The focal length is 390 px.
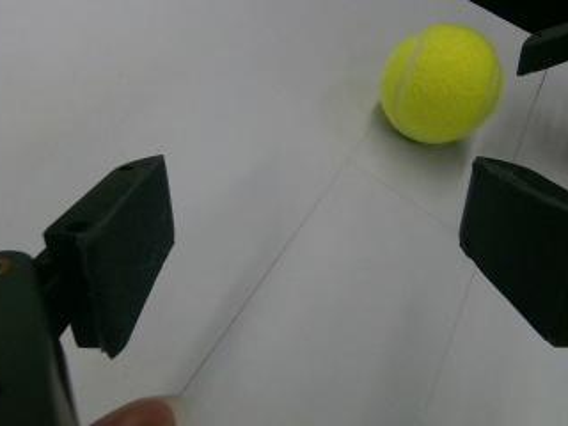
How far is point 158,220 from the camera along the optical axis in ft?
0.31

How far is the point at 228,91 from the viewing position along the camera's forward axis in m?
0.23

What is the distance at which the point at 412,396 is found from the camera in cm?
17.0

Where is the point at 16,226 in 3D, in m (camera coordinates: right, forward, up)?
(-0.116, 0.168, -0.006)

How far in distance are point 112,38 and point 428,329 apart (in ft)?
0.80

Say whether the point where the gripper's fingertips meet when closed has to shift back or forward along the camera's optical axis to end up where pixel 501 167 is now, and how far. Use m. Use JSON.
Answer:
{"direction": "back", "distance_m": 0.027}

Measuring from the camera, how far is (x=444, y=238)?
21.6 centimetres

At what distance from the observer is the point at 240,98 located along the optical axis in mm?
233

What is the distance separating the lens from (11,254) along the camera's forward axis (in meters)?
0.07

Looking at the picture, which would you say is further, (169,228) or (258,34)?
(258,34)

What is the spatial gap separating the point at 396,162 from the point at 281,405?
15.3 cm

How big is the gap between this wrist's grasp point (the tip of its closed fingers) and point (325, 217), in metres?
0.10

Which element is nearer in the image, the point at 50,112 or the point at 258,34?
the point at 50,112

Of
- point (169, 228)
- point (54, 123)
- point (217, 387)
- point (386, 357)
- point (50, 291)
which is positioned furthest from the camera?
point (54, 123)

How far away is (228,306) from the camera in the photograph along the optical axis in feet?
0.56

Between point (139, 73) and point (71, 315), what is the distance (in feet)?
0.61

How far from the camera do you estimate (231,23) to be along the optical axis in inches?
10.42

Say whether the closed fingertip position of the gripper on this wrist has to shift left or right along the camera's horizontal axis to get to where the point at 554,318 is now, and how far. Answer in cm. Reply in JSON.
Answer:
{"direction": "right", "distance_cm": 4.2}

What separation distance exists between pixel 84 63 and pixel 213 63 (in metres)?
0.07

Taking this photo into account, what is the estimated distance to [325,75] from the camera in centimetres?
26.1

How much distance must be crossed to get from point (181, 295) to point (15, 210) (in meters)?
0.08

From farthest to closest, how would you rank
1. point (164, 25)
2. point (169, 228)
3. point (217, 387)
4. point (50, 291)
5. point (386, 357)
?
point (164, 25)
point (386, 357)
point (217, 387)
point (169, 228)
point (50, 291)

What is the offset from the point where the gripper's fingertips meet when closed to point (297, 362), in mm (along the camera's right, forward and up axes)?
(-1, 59, -69)

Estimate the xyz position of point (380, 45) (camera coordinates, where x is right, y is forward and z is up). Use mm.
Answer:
(74, 292, 128)

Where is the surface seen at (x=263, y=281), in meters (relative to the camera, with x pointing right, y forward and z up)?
(-0.009, 0.181, -0.032)

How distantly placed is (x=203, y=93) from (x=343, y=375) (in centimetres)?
17.1

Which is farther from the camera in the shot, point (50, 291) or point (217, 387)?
point (217, 387)
